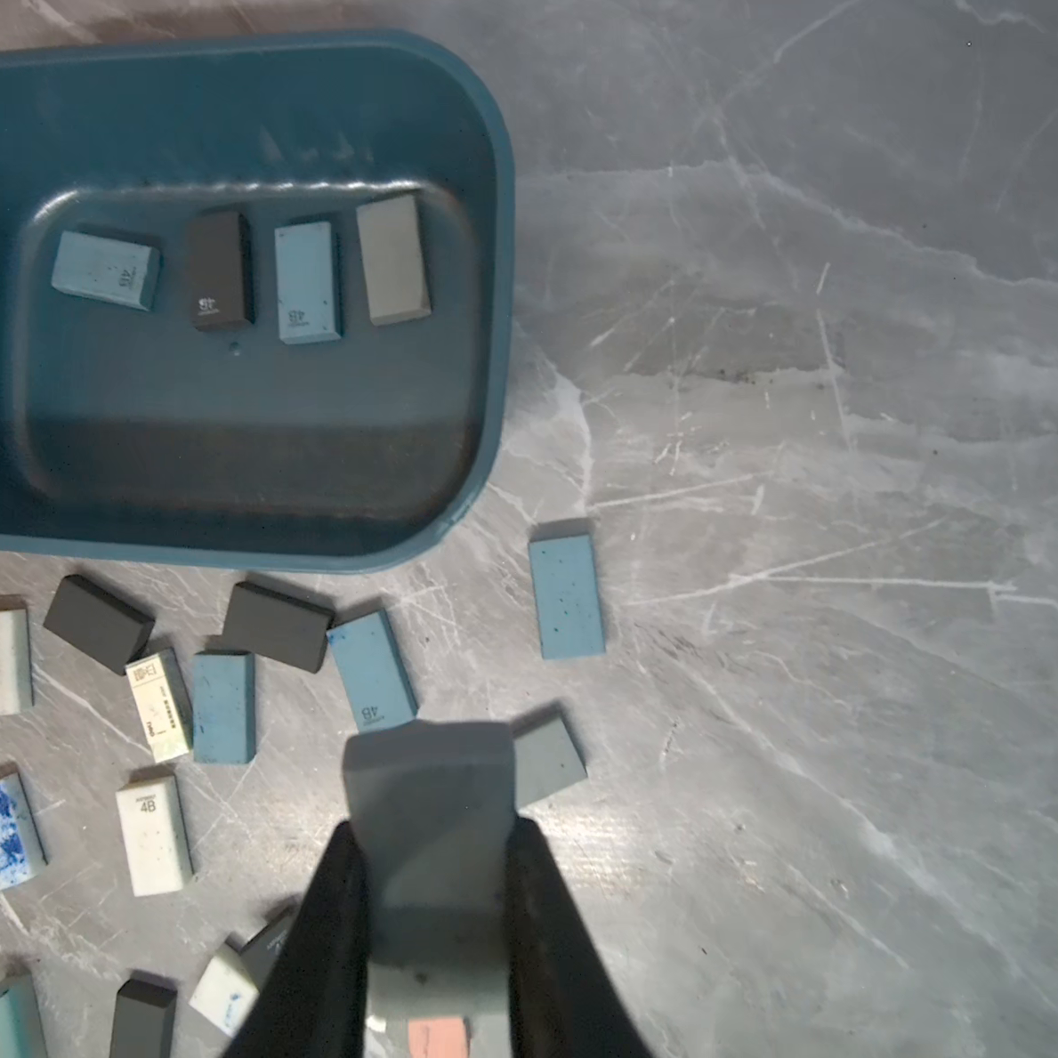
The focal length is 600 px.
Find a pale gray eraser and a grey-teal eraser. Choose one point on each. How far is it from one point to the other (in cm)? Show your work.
Pale gray eraser: at (391, 244), depth ≈ 24.5 cm
Grey-teal eraser: at (106, 270), depth ≈ 26.3 cm
Gap across the image ≈ 12.6 cm
Depth gap = 26.3 - 24.5 = 1.8 cm
Total distance = √(gap across the image² + depth gap²) = √(12.6² + 1.8²) = 12.7 cm
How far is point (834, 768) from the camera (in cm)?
23.2
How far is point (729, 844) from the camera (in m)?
0.237
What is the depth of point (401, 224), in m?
0.245
